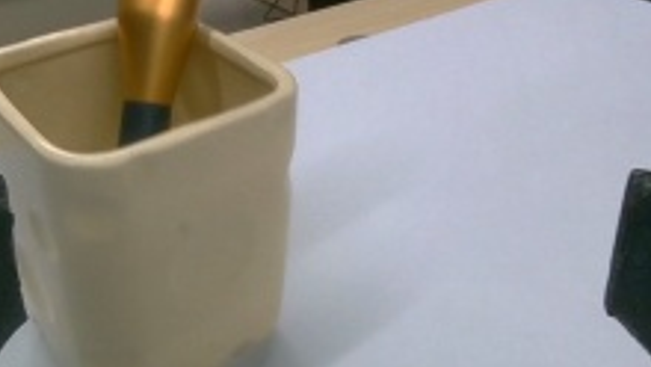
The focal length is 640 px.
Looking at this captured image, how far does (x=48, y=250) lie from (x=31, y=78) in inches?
2.47

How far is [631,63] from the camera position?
490 millimetres

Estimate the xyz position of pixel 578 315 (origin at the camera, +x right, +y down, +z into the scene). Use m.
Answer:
(0.103, 0.054, 0.280)

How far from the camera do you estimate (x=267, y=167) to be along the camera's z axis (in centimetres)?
19.2

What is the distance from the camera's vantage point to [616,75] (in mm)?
473

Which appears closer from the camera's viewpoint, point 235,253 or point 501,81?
point 235,253

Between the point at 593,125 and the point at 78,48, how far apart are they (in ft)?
1.046

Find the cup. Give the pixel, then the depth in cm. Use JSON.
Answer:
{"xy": [140, 247], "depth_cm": 17.1}

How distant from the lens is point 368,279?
0.285 metres

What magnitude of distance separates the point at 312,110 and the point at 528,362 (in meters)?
0.200

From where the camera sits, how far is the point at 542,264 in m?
0.304

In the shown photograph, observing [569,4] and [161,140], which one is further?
[569,4]

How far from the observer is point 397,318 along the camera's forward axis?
269mm

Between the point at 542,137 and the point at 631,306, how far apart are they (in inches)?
12.56

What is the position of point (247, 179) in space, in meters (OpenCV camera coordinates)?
(-0.023, -0.001, 0.187)

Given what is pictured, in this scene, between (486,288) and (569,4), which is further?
(569,4)

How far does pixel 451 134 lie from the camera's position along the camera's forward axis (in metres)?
0.391

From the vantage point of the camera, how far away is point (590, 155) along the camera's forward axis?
0.383 m
